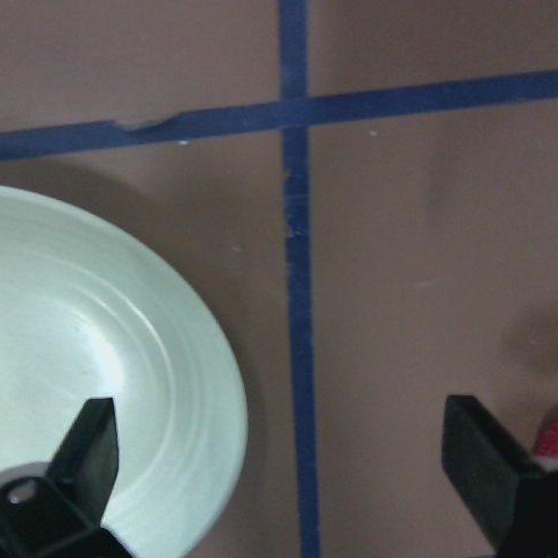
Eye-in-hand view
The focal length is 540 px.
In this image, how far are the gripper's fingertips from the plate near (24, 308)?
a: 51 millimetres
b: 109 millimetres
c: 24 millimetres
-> b
